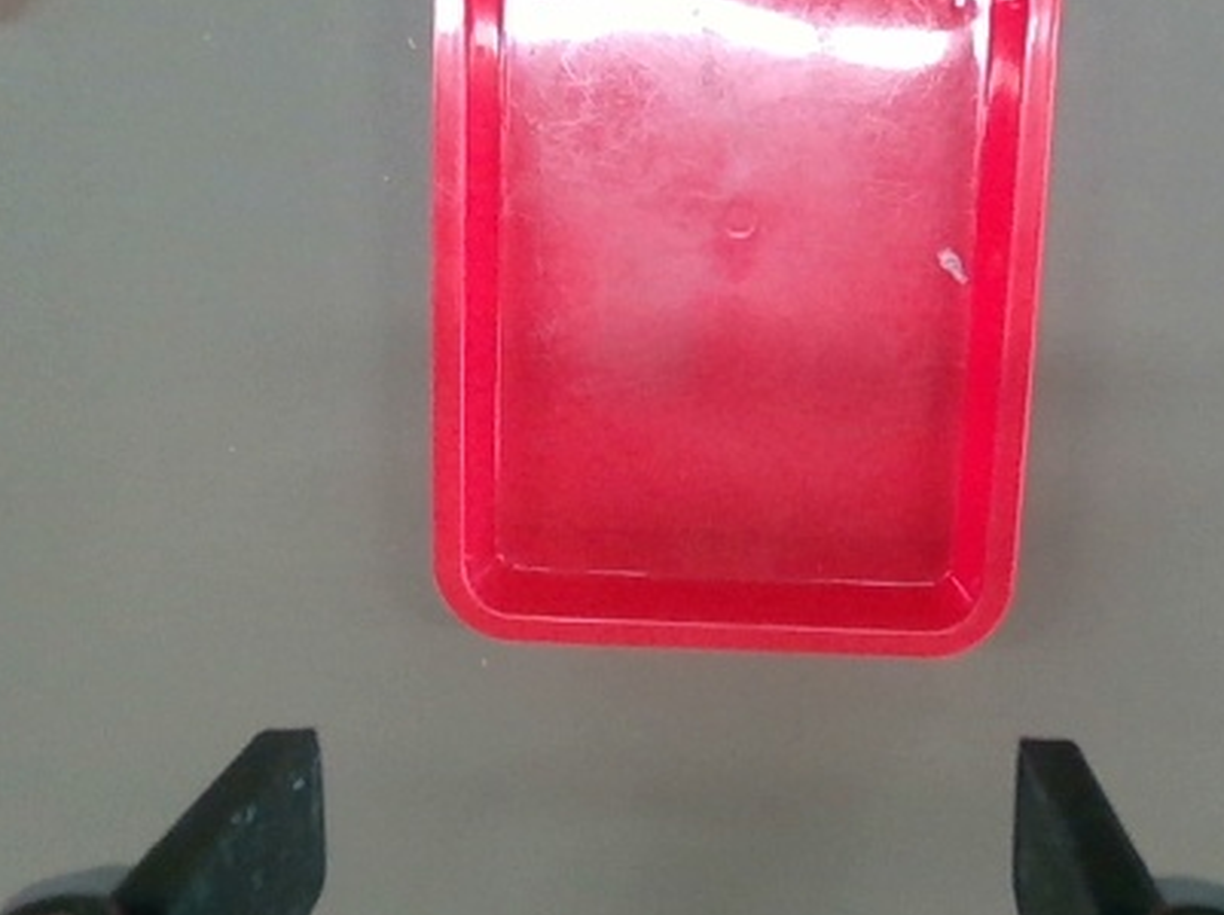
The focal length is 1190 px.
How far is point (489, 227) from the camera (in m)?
0.53
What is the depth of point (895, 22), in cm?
52.6
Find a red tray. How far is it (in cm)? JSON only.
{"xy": [740, 129], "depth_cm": 53.4}
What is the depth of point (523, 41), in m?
0.53
